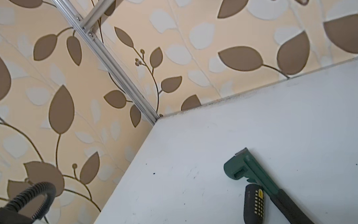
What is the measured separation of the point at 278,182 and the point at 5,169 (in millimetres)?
650

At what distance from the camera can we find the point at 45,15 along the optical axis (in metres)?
0.705

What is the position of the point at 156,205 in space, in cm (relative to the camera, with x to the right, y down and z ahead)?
(-5.6, 21.0, 51.5)

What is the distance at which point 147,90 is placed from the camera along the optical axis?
86.7cm

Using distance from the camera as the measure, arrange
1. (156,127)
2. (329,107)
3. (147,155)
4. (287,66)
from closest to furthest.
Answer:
(329,107) < (287,66) < (147,155) < (156,127)

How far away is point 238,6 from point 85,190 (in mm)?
655

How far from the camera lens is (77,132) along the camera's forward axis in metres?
0.707

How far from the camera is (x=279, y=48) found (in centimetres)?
58.4

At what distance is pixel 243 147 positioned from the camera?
49.9 cm

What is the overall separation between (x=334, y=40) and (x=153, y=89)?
53.1 centimetres

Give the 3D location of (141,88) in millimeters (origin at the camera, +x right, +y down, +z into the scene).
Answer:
(-153, -86, 872)

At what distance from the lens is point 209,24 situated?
2.003 ft

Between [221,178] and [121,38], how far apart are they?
541mm

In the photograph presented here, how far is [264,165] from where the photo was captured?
0.430 meters

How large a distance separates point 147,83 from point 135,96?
0.078 m

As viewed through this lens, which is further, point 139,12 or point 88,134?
point 88,134

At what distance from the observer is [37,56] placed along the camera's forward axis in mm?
661

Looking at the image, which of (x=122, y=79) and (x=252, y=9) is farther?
(x=122, y=79)

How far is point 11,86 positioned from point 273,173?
689 millimetres

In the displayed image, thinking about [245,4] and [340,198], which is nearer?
[340,198]

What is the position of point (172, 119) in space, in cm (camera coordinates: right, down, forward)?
(-2.6, 2.9, 80.9)

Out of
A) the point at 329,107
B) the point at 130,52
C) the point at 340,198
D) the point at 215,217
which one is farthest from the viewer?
the point at 130,52

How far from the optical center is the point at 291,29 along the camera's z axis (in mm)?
549
